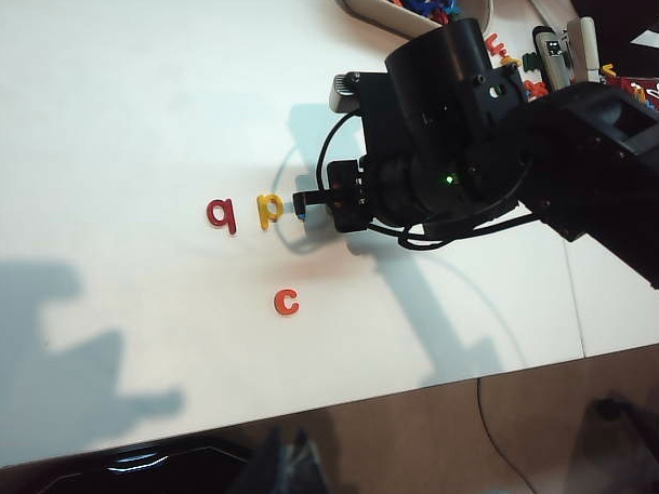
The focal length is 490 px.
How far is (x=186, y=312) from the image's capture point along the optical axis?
0.415 meters

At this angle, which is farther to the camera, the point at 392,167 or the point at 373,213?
the point at 373,213

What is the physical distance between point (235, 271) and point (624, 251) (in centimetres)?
30.6

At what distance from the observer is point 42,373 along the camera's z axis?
1.198 ft

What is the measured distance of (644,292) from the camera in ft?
2.192

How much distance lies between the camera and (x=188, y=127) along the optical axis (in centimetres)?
44.6

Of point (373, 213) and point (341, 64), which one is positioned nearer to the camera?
point (373, 213)

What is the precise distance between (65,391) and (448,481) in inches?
48.33

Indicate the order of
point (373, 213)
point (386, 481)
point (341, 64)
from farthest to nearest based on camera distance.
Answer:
point (386, 481) > point (341, 64) > point (373, 213)

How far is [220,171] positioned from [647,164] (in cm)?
33.8

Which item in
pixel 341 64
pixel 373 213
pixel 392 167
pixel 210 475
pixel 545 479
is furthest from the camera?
pixel 545 479

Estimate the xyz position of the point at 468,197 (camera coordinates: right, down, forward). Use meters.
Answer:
(0.084, -0.030, 0.299)

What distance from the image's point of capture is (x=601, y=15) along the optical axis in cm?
71.5

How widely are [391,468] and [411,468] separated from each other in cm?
6.3

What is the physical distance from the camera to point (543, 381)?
1549 mm

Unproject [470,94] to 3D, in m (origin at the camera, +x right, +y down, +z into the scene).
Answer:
(0.080, -0.086, 0.279)

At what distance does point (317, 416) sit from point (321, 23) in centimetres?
96.3

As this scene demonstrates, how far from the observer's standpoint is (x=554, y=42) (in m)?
0.664

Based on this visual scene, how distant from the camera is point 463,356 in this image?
0.524 m

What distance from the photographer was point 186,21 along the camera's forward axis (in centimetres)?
46.4

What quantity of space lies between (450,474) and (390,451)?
206 millimetres

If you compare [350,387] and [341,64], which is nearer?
[350,387]

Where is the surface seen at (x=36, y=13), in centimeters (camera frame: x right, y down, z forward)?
(-24.2, -19.3, 41.0)
